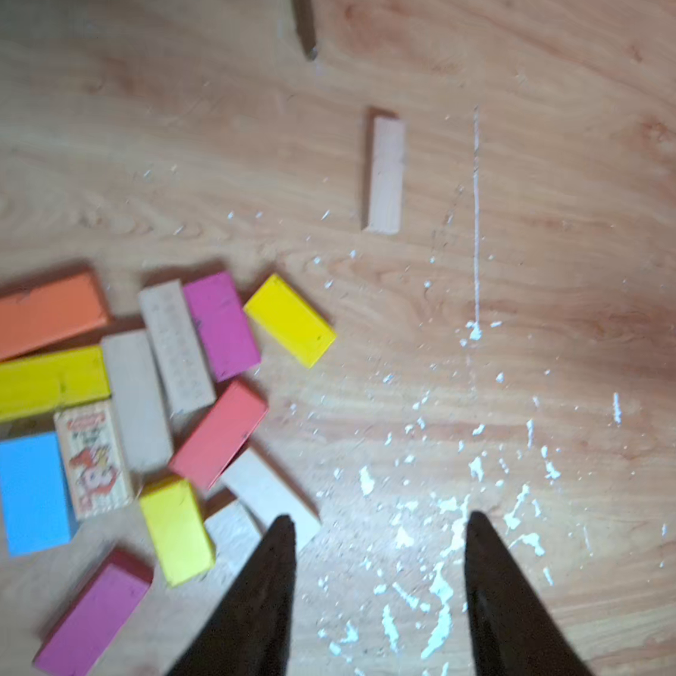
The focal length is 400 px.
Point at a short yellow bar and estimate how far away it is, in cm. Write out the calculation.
Location: (291, 321)
Edge pixels: (257, 290), (325, 352)
Size in the image = √((325 − 257)² + (352 − 290)²) = 92 px
Actual size ≈ 6.0 cm
Distance from the camera = focal length × actual size ÷ size in the image = 400 × 6.0 ÷ 92 = 26.1 cm
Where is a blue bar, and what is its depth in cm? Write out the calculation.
Location: (33, 493)
Edge pixels: (19, 436), (46, 550)
Size in the image = √((46 − 19)² + (550 − 436)²) = 117 px
Actual size ≈ 6.2 cm
Distance from the camera = focal length × actual size ÷ size in the image = 400 × 6.2 ÷ 117 = 21.2 cm
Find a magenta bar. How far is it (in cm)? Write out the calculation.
Location: (221, 326)
Edge pixels: (205, 277), (240, 374)
Size in the image = √((240 − 205)² + (374 − 277)²) = 103 px
Actual size ≈ 6.2 cm
Distance from the camera = focal length × actual size ÷ size in the image = 400 × 6.2 ÷ 103 = 24.1 cm
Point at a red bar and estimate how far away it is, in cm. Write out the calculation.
Location: (219, 435)
Edge pixels: (200, 420), (240, 449)
Size in the image = √((240 − 200)² + (449 − 420)²) = 49 px
Actual size ≈ 3.1 cm
Distance from the camera = focal length × actual size ÷ size in the image = 400 × 3.1 ÷ 49 = 25.3 cm
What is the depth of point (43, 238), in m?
0.234
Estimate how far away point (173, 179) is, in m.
0.256
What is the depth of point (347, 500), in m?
0.298
